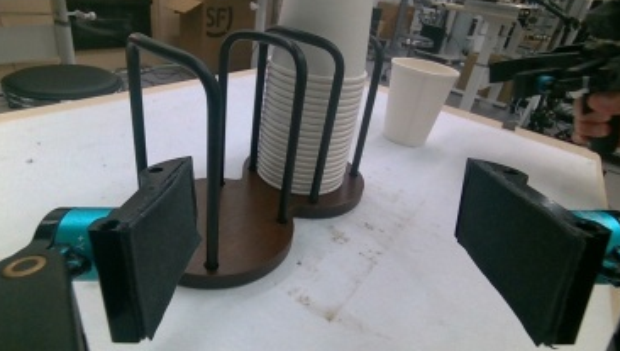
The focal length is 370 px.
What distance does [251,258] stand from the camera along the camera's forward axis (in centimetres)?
22.0

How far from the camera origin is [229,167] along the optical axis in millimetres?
337

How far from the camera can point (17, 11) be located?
162.5 cm

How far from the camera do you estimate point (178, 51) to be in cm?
15.1

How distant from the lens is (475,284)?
0.820 feet

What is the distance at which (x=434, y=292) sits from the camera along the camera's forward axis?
23.5 cm

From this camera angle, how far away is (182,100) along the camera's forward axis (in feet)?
1.58

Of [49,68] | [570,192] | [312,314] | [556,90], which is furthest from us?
[49,68]

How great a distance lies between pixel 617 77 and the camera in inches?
13.21

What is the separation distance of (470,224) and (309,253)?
158 millimetres

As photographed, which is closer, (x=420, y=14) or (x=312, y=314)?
(x=312, y=314)

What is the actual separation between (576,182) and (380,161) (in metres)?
0.25

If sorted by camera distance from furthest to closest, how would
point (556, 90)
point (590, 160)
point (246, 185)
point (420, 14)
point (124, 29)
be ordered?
point (420, 14)
point (124, 29)
point (590, 160)
point (556, 90)
point (246, 185)

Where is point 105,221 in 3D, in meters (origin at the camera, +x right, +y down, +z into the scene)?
(-0.038, 0.009, 0.067)

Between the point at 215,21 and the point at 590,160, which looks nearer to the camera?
the point at 590,160

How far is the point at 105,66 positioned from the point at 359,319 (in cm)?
285.7

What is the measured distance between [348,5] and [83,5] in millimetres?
2609

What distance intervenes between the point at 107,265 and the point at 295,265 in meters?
0.18

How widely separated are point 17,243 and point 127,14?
2.78 metres

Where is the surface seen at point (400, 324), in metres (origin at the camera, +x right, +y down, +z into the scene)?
(0.051, 0.084, 0.208)

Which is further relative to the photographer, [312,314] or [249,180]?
[249,180]

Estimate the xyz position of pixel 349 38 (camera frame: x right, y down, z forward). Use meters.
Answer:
(0.026, -0.091, 0.244)

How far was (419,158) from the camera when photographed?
0.43 m
